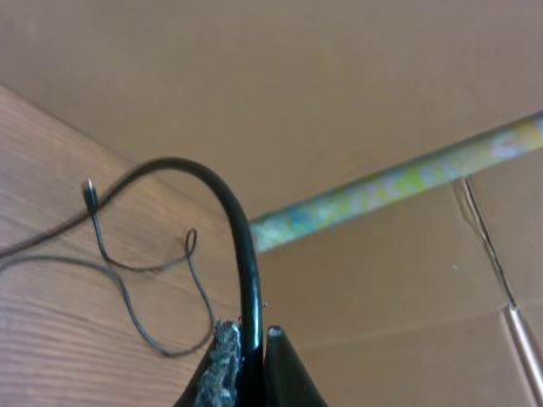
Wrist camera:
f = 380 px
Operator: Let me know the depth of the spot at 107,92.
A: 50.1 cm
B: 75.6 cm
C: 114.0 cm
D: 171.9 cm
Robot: A: 50.1 cm
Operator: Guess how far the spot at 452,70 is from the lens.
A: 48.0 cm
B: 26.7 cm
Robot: A: 48.0 cm
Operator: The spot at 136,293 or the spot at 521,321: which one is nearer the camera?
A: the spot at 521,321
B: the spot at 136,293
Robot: A: the spot at 521,321
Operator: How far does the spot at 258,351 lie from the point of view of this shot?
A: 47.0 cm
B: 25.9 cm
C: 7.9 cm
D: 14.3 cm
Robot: C: 7.9 cm
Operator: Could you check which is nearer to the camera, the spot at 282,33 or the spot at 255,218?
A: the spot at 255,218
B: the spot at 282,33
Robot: B: the spot at 282,33
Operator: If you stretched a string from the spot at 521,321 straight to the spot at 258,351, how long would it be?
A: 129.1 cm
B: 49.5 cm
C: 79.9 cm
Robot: B: 49.5 cm
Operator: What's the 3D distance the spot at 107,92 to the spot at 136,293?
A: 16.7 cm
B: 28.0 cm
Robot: B: 28.0 cm
